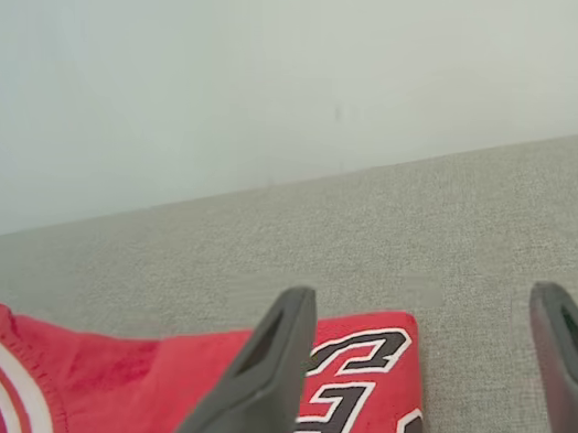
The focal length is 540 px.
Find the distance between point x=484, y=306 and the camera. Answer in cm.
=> approx. 24.7 cm
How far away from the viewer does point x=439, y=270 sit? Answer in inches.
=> approx. 11.1 in
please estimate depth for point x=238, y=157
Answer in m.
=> approx. 0.661 m
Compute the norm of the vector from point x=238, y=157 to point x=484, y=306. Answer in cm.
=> approx. 45.2 cm
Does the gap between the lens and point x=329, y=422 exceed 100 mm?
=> yes
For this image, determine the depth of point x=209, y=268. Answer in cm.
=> approx. 37.0 cm
